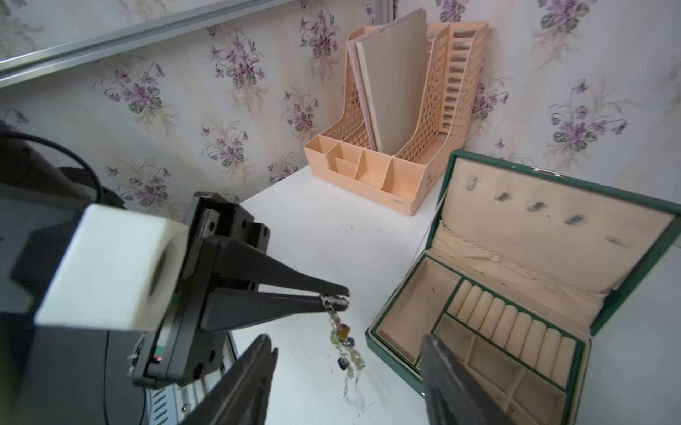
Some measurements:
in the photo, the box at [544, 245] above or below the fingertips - above
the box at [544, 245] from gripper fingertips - 35 cm
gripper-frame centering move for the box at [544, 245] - right: 27 cm, down: 9 cm
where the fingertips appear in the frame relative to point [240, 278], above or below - below
